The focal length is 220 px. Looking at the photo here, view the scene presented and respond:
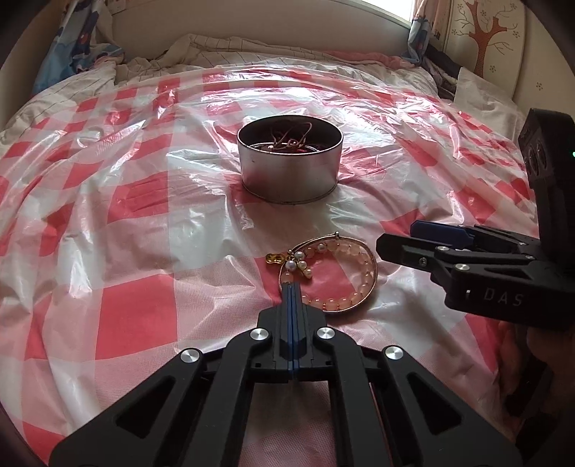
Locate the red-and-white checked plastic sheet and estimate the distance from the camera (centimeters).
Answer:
(136, 309), 10.4 centimeters

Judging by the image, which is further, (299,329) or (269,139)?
(269,139)

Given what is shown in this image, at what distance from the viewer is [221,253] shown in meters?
0.142

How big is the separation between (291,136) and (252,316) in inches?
7.35

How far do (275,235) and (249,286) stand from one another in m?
0.045

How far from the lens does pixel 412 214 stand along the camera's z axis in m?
0.183

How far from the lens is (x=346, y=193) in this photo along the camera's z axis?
0.196 m

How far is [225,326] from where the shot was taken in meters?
0.108

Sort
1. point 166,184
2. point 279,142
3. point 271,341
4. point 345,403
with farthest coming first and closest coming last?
point 279,142
point 166,184
point 271,341
point 345,403

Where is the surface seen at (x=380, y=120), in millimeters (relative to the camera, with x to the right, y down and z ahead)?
(150, -179, 295)

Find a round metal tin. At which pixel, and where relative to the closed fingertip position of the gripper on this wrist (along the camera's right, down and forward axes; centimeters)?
[291, 175], offset (0.5, -8.1, 3.9)

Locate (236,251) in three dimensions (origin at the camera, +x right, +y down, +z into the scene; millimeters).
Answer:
(-33, 12, 145)

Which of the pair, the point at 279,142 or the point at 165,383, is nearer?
the point at 165,383

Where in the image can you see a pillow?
[481, 93]

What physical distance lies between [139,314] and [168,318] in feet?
0.064

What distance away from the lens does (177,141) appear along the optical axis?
0.749ft

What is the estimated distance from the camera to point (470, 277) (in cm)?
6.7

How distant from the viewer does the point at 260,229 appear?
0.533 feet

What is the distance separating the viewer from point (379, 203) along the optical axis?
191 mm

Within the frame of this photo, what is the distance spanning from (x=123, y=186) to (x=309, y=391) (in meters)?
0.216
